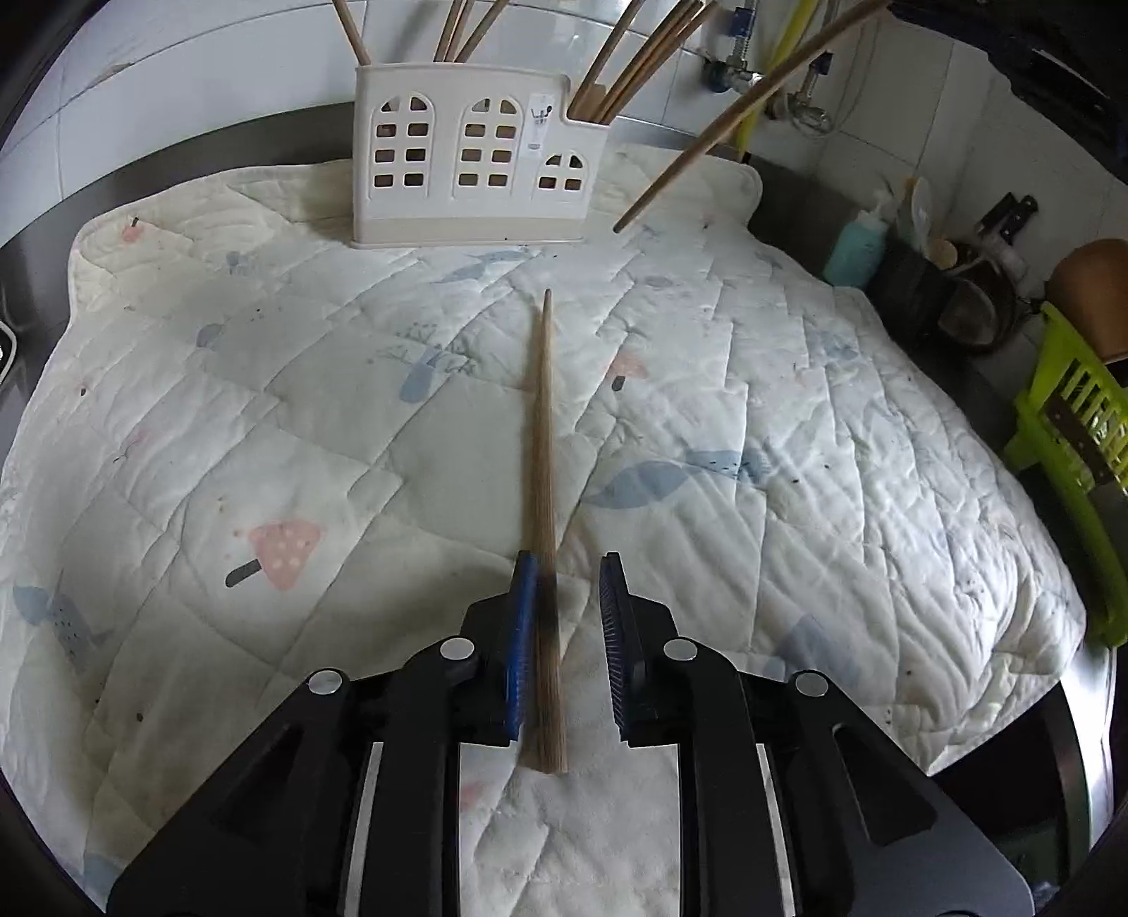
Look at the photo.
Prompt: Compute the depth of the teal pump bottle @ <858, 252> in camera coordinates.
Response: Around 0.426 meters.

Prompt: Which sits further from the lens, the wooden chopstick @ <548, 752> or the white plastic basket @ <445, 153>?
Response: The white plastic basket.

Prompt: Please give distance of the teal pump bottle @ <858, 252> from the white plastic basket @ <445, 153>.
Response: Around 0.501 meters.

